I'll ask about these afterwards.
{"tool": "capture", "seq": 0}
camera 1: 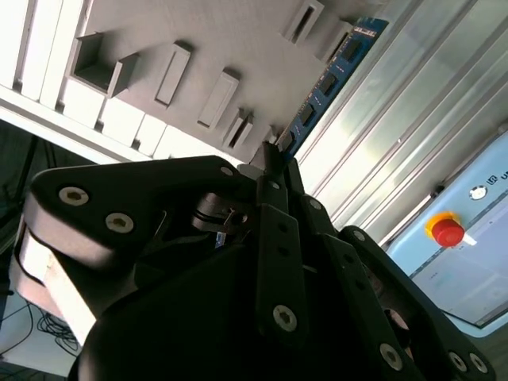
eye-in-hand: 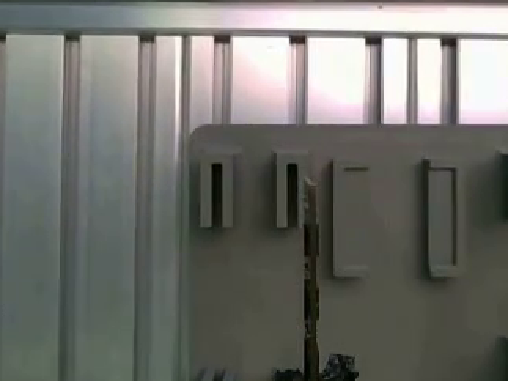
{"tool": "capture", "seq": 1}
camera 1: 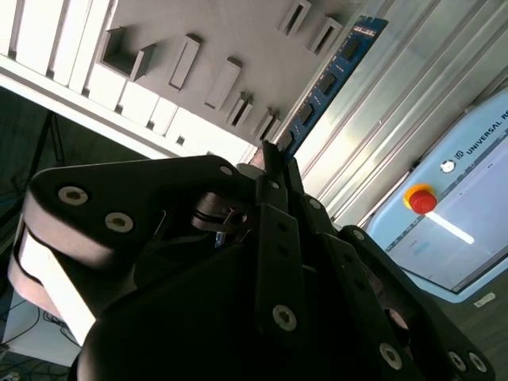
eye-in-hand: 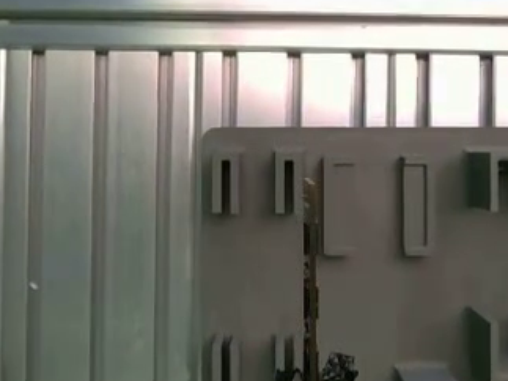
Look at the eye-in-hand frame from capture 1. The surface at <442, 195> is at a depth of 374 millimetres.
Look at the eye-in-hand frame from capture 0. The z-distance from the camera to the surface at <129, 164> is 326 millimetres.
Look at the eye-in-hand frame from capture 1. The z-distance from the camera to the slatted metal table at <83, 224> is 387 millimetres.
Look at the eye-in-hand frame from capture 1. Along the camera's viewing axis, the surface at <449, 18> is 373 millimetres out.
